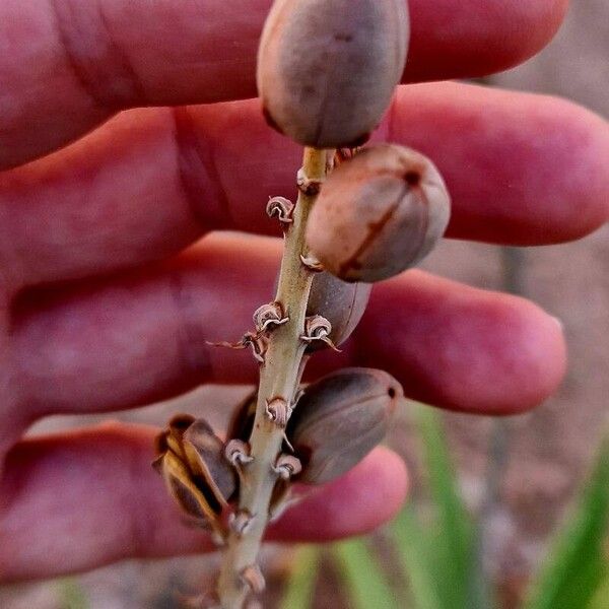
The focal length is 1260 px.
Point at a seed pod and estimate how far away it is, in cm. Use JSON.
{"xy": [379, 214], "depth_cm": 14.5}
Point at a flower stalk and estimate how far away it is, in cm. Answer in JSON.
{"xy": [274, 391], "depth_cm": 16.8}
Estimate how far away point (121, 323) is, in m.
0.231
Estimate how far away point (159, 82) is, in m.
0.190
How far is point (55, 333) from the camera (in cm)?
23.2
